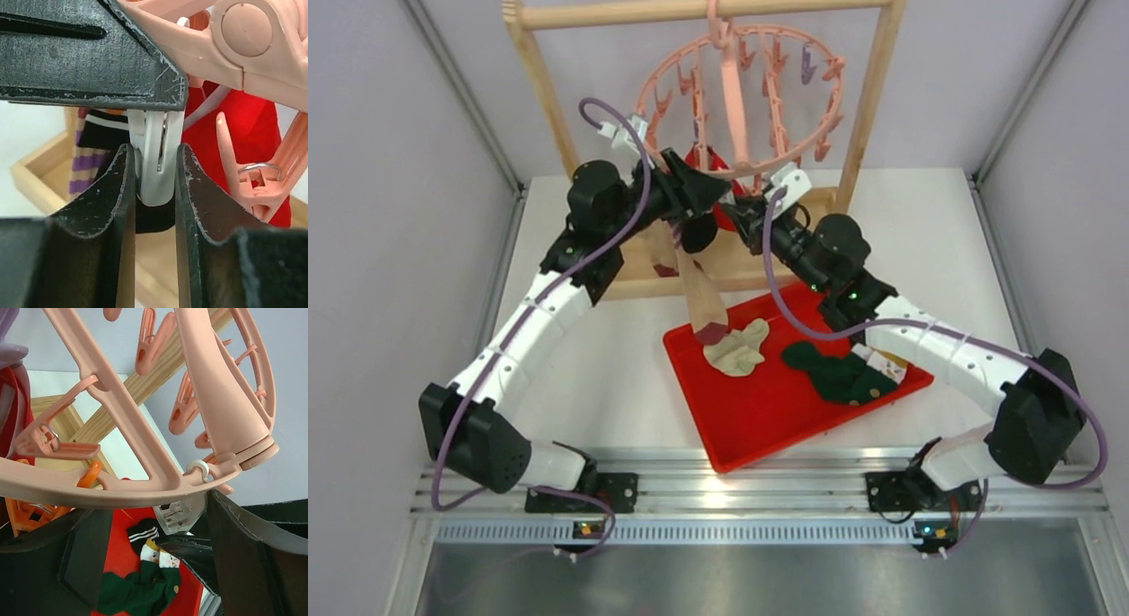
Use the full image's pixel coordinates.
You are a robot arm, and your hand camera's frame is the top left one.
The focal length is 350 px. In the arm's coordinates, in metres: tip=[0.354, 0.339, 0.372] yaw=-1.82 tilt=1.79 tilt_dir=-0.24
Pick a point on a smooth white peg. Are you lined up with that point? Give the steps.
Smooth white peg: at (150, 125)
Going straight down, the gripper lands at: (159, 153)
Gap right in the image ≈ -0.006 m
Gap up in the image ≈ -0.015 m (measured in the arm's xy plane; from this camera angle, the point appears above the landing spot)
Image right, in the arm's axes = (cos(yaw), sin(yaw)) = (cos(-1.82), sin(-1.82)) = (-0.247, -0.969)
Image up, in the arm's axes = (-sin(yaw), cos(yaw)) = (0.969, -0.247)
Move = gap right × image right + gap up × image up = -0.006 × (-0.247, -0.969) + (-0.015) × (0.969, -0.247) = (-0.013, 0.010) m
Target = tip + move = (0.354, 0.339) + (-0.013, 0.010) = (0.341, 0.349) m
Length of the move = √((-0.013)² + 0.010²) = 0.016 m
Lined up (within 0.02 m)? 0.016 < 0.02, so yes
